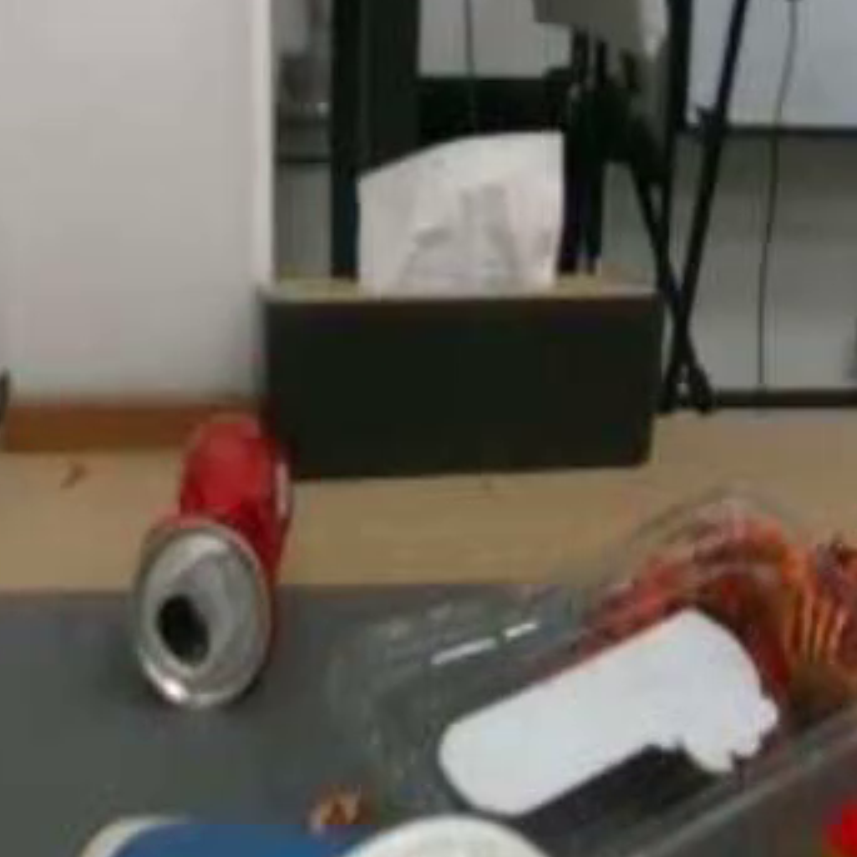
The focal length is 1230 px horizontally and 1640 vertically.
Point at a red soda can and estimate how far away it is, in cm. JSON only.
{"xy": [206, 577], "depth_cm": 45.1}
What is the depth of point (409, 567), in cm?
58.6
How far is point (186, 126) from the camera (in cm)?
71.0
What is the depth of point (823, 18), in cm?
257.5
